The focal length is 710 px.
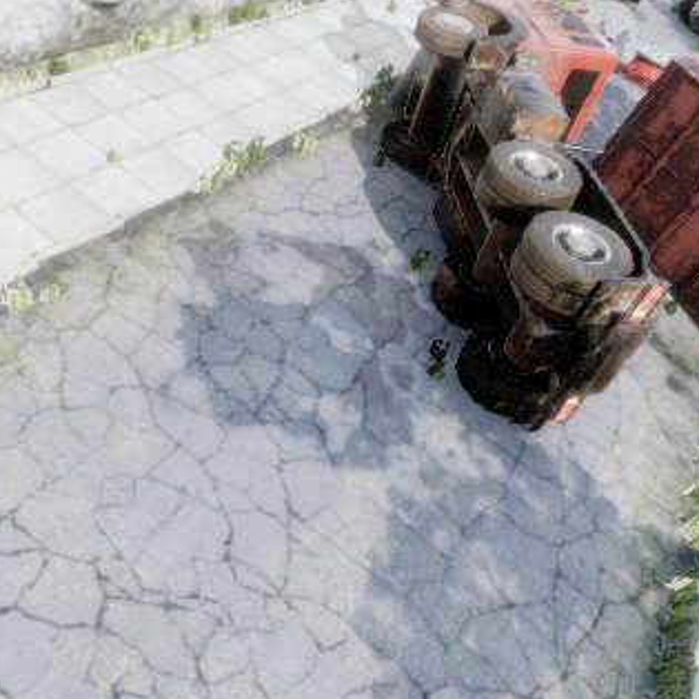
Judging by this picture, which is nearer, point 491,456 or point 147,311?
point 147,311

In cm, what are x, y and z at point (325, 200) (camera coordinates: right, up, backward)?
(-47, 261, -1214)

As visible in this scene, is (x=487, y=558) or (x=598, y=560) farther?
(x=598, y=560)

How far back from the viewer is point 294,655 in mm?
7001

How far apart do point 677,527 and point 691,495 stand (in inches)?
28.1

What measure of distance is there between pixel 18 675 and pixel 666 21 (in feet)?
115

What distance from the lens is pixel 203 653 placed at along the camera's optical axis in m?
6.63

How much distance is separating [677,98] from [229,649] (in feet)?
43.8

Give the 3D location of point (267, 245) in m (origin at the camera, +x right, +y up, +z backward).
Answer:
(-1.30, 1.64, -10.74)

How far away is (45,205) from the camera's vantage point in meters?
9.32

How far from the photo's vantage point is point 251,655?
6819 mm

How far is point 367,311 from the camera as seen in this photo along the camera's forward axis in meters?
10.7

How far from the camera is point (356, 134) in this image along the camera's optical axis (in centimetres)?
1413

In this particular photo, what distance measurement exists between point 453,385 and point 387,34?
11914mm

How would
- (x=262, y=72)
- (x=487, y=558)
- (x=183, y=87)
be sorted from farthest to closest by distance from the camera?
(x=262, y=72) → (x=183, y=87) → (x=487, y=558)

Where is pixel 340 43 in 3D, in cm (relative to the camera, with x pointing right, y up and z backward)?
(-27, 754, -1684)

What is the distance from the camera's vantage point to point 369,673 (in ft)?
23.7

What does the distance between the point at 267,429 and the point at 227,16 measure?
11.2 metres

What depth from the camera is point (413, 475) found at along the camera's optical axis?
9.03 metres

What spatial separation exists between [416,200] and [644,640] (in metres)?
7.81

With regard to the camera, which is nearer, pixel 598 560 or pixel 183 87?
pixel 598 560

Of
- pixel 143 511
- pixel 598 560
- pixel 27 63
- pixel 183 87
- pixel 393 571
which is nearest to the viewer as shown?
pixel 143 511

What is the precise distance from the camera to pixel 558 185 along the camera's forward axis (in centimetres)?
961
